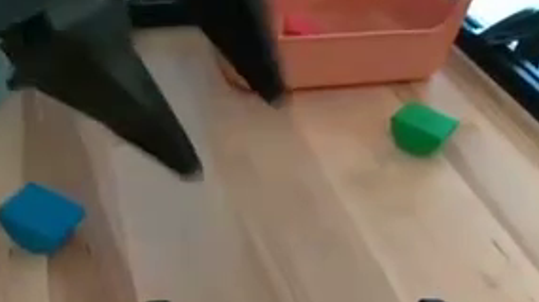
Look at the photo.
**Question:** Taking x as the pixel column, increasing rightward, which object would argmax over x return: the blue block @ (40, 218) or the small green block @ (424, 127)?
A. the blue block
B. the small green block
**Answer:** B.

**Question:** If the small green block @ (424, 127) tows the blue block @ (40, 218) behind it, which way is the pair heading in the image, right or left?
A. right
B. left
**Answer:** A.

